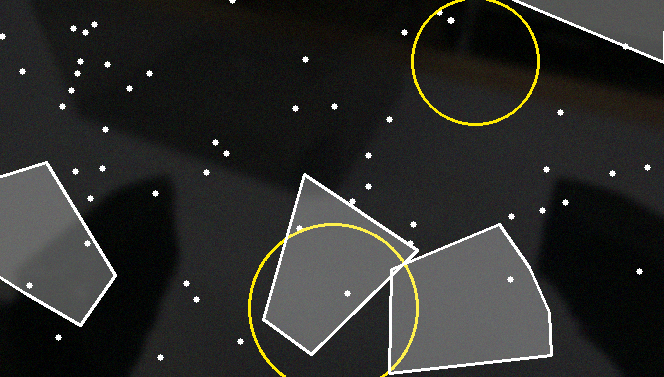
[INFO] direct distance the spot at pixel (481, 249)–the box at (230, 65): 6.7 inches
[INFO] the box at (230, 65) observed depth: 9.1 inches
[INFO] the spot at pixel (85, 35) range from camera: 10.5 inches
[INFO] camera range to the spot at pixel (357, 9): 14.6 inches
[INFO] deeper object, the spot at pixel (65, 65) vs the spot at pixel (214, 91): the spot at pixel (65, 65)
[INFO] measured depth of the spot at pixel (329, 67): 8.3 inches
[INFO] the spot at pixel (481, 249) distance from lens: 9.7 inches
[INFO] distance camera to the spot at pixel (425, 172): 11.6 inches
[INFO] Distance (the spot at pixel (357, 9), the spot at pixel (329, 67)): 7.4 inches
